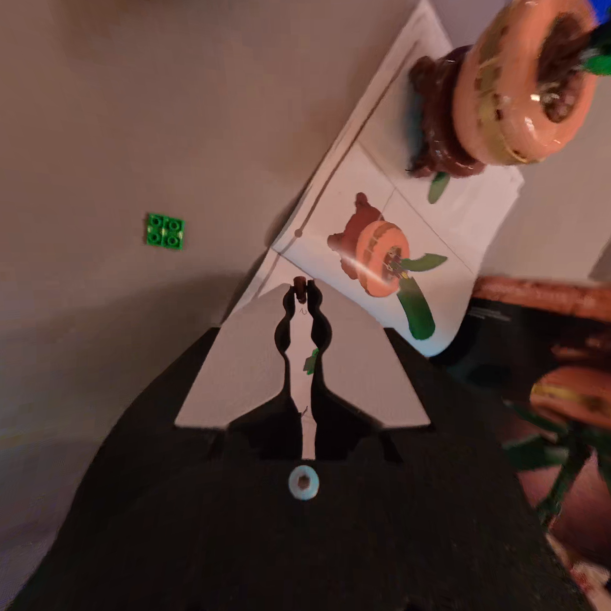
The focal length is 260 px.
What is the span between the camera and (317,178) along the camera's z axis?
165 millimetres

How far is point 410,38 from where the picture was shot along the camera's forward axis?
17.3 cm

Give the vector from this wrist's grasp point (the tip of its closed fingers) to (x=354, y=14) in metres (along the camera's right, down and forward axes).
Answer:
(0.031, -0.167, 0.013)

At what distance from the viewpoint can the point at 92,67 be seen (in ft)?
0.379

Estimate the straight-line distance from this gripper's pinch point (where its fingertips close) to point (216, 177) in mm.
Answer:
79

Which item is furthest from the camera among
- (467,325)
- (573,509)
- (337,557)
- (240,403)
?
(467,325)

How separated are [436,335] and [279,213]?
0.164 meters

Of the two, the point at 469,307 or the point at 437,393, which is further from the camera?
the point at 469,307

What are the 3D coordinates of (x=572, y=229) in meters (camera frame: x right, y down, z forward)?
(0.316, -0.090, 0.304)

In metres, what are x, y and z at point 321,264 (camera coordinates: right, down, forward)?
(0.010, -0.027, 0.171)

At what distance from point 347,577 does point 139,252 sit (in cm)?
15.3

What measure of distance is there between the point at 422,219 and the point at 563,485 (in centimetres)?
19.0

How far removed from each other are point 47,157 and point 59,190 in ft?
0.046

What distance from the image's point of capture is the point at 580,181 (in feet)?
0.949

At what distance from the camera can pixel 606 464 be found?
13.8 centimetres

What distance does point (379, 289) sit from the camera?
0.618ft

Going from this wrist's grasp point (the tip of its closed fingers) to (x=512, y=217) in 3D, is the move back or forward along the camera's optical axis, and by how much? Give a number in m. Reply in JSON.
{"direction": "forward", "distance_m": 0.111}

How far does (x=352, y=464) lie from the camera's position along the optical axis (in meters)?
0.052

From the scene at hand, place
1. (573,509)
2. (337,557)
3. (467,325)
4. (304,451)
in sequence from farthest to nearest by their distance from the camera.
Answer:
(467,325)
(304,451)
(573,509)
(337,557)

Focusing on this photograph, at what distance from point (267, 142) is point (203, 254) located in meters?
0.077

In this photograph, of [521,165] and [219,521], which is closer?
[219,521]

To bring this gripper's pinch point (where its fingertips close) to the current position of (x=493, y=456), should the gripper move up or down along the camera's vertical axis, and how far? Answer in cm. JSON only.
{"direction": "down", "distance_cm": 4.4}

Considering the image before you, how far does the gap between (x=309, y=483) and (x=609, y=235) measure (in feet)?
1.697

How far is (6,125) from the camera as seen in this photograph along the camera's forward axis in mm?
109

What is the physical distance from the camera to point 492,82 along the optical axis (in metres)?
0.130

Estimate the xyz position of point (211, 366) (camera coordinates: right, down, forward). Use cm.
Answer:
(-2.9, 1.9, 7.9)

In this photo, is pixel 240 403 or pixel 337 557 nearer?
pixel 337 557
